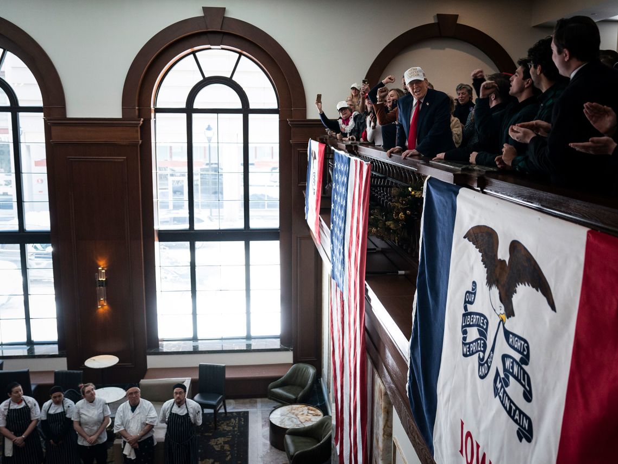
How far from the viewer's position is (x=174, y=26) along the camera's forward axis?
9955 mm

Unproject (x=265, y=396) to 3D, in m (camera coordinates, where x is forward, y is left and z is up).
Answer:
(11.05, 0.83, -3.14)

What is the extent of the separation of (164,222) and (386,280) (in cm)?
721

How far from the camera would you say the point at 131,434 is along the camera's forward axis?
26.5ft

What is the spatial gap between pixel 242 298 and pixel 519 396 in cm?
974

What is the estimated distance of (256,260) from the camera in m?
11.4

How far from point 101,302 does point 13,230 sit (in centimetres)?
225

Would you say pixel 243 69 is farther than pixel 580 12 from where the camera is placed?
Yes

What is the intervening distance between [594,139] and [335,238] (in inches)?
155

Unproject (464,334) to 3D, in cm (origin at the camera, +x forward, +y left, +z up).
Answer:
(247, -66, -43)

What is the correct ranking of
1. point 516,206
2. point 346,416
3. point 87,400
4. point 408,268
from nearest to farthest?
point 516,206
point 408,268
point 346,416
point 87,400

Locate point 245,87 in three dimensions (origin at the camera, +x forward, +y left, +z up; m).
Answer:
(10.94, 1.20, 2.72)

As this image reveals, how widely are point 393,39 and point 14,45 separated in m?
6.57

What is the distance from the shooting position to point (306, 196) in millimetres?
9572

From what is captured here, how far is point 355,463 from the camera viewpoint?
5.20m

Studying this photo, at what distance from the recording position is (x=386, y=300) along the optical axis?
13.8 feet

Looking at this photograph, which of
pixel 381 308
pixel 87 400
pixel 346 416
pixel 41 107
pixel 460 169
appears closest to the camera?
pixel 460 169

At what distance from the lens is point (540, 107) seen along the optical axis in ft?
9.37

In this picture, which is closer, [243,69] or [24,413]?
[24,413]

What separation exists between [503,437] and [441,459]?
823mm

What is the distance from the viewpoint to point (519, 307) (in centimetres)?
197

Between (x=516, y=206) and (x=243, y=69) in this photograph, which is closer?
(x=516, y=206)

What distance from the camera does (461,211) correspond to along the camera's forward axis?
255cm
